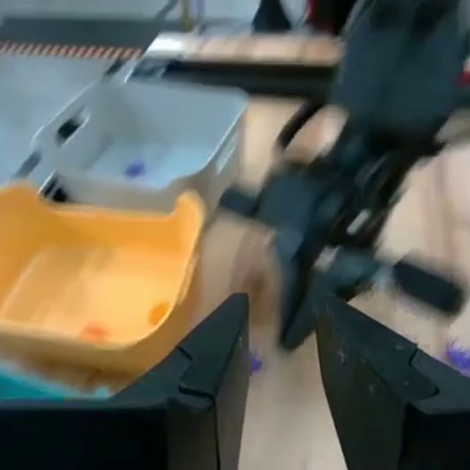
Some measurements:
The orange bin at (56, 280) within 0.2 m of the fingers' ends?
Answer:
Nope.
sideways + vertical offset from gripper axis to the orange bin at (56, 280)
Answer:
Left: 0.190 m; down: 0.118 m.
